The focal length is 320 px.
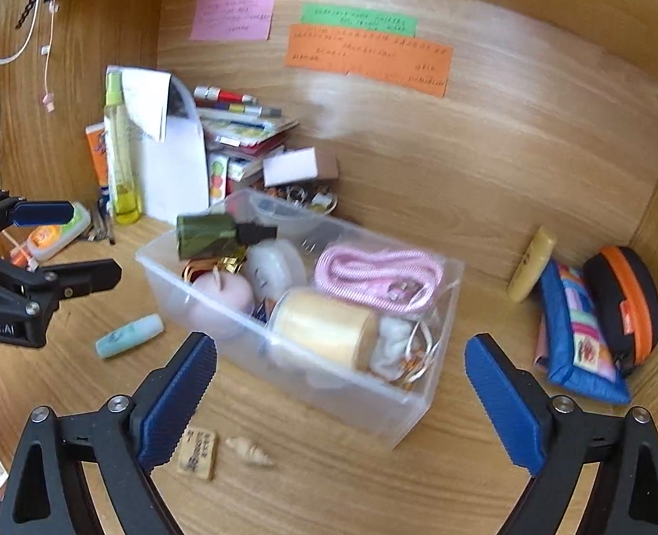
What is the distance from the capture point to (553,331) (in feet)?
0.86

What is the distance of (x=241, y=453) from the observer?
0.651ft

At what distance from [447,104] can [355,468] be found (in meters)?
0.38

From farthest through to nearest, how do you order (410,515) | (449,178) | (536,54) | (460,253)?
(460,253)
(449,178)
(536,54)
(410,515)

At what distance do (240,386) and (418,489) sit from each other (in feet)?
0.54

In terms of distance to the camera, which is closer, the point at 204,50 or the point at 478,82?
the point at 478,82

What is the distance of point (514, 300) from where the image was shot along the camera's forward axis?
1.213 ft

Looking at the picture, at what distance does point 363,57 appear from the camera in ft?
1.05

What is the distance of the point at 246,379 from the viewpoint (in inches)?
9.90

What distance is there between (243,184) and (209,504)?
337mm

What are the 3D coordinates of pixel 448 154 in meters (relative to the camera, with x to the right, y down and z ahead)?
(0.146, -0.137, 0.351)

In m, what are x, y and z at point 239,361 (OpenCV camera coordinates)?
(-0.075, 0.080, 0.254)

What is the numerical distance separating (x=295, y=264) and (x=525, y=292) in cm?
29.1

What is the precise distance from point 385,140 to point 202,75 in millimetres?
306

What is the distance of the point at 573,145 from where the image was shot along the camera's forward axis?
10.86 inches

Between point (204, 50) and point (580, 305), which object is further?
point (204, 50)

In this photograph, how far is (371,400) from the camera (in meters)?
0.19

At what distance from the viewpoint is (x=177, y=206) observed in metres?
0.39

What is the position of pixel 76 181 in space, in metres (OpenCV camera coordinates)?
(-0.395, -0.126, 0.365)

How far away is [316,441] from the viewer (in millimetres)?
216

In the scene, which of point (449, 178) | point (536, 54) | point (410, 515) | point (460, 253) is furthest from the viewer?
point (460, 253)

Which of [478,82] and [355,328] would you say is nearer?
[355,328]

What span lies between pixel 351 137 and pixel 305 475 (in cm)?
37.4
